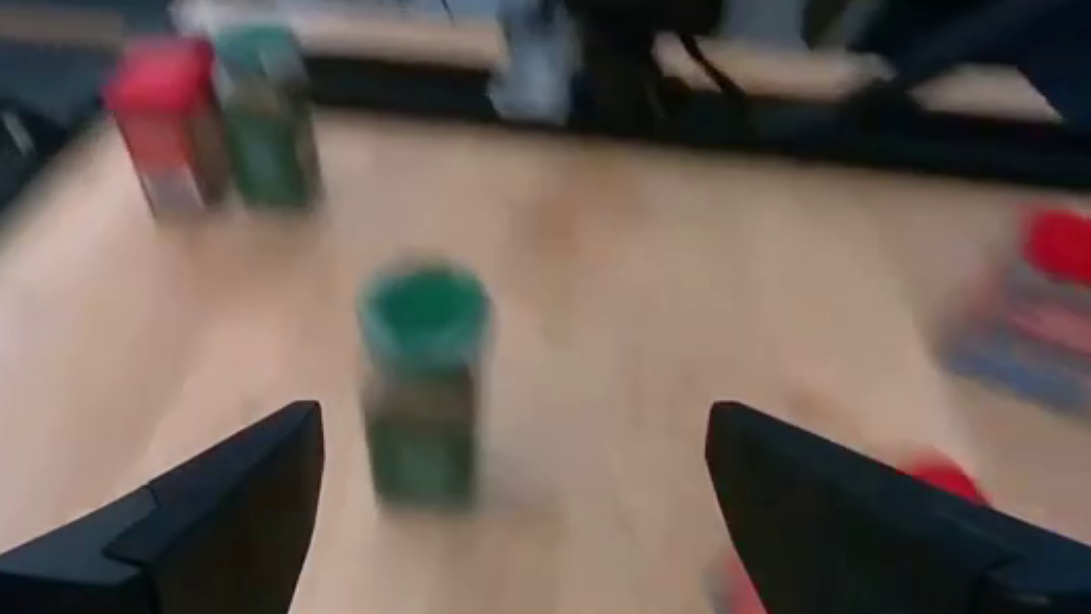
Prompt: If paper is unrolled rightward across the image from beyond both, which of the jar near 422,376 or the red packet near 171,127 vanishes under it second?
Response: the jar

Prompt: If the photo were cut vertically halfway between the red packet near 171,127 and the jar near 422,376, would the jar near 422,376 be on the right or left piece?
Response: right

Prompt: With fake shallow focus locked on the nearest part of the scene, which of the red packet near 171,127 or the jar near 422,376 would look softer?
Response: the red packet

